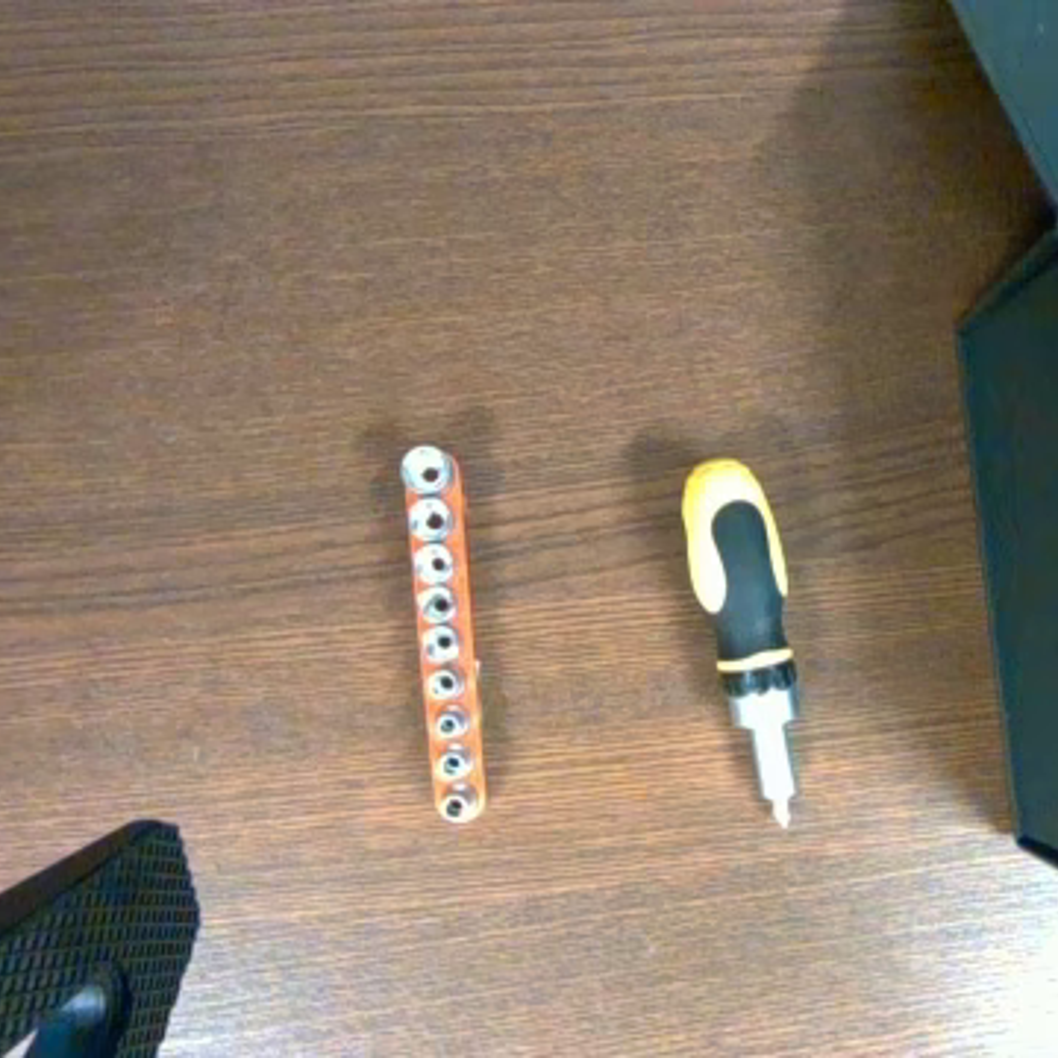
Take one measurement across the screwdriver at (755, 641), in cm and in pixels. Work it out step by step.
Real span ≈ 11.1 cm
Opposite edges: (711, 463), (794, 794)
Span in the image = sqrt((794 - 711)^2 + (794 - 463)^2) = 341 px
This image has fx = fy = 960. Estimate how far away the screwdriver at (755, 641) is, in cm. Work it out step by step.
Depth = focal length * real span / span in the image = 960 * 11.1 / 341 = 31.2 cm
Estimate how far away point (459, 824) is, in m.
0.314
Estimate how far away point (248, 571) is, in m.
0.320
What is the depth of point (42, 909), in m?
0.073
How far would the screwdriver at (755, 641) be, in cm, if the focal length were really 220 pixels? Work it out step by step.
Depth = focal length * real span / span in the image = 220 * 11.1 / 341 = 7.2 cm
